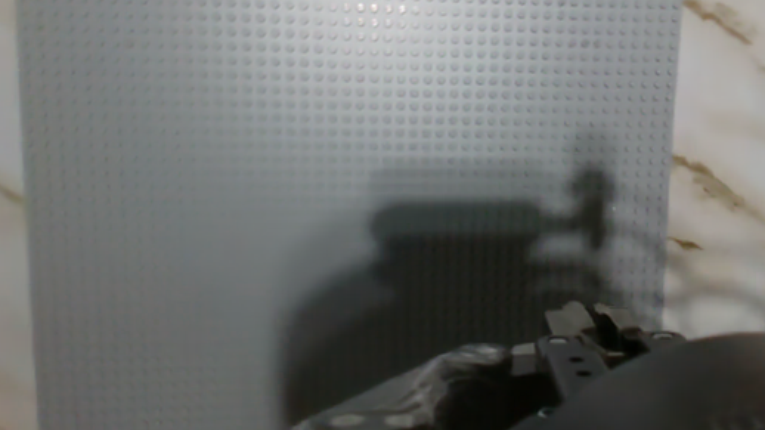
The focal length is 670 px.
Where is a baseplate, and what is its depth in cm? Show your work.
Position in the image: (299, 83)
Edges: (27, 175), (668, 175)
Apparent size = 668 - 27 = 641 px
True size: about 38.0 cm
Distance = focal length * true size / apparent size = 670 * 38.0 / 641 = 39.7 cm
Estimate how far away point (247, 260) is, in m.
0.402
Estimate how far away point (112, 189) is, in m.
0.388
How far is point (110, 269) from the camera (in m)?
0.393
